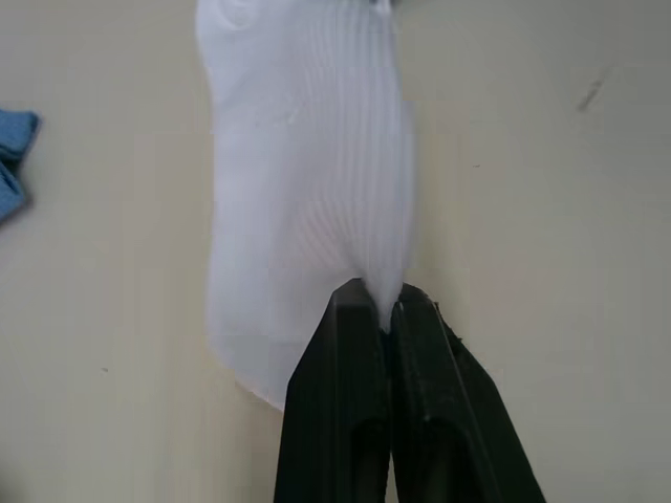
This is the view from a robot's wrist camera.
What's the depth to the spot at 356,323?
2.8 in

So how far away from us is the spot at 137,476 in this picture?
4.9 in

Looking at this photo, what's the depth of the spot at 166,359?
5.4 in

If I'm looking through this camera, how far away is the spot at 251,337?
4.8 in

